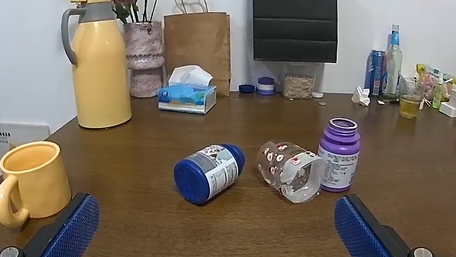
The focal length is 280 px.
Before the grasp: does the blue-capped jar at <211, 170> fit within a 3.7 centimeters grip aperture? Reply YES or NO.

NO

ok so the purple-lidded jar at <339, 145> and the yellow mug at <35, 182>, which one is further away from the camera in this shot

the purple-lidded jar

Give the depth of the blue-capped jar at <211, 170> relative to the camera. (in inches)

13.7 inches

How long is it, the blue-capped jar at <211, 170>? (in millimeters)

103 millimeters

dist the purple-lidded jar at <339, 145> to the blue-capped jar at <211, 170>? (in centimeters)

18.2 centimeters

